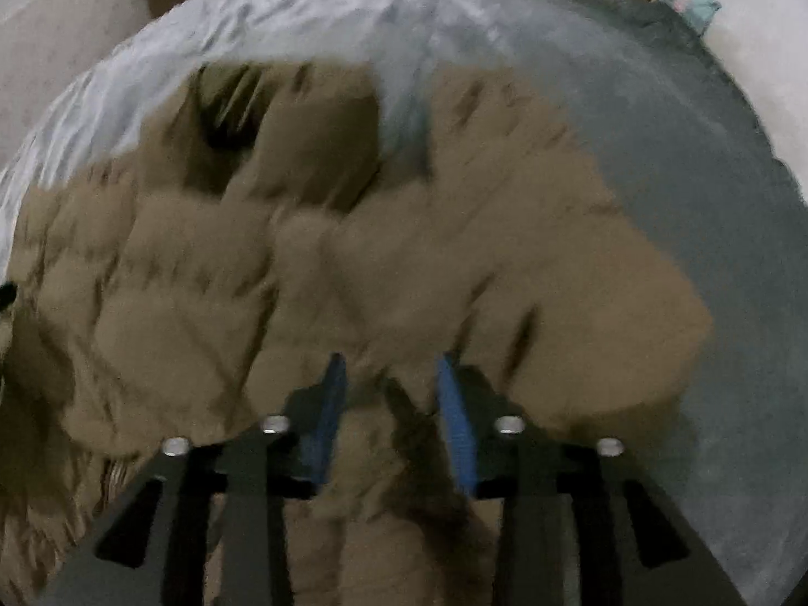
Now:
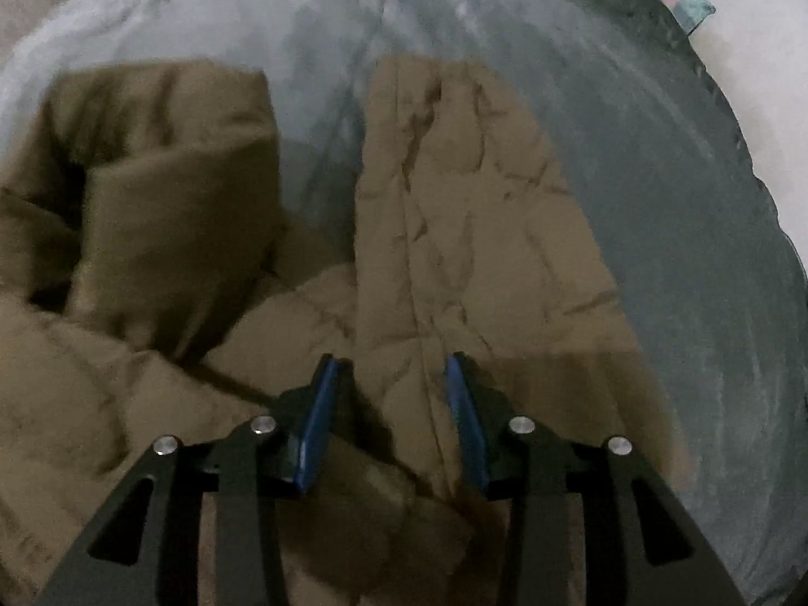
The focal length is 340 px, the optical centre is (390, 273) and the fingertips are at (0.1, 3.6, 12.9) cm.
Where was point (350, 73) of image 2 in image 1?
[411, 85]
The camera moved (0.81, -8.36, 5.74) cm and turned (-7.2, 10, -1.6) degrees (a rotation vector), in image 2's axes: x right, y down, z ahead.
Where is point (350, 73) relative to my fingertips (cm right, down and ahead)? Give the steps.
Same point in image 1: (411, 85)
Lens distortion: too large to triangulate
Depth by eye ~ 25.2 cm
Right of the camera ~ -3.4 cm
Down from the camera ~ -17.0 cm
Offset = (right, down, depth) - fingertips = (-3.4, -17.0, 25.2) - (0.1, 3.6, 12.9) = (-3.5, -20.6, 12.3) cm
Would closing now pinch that exact spot? no
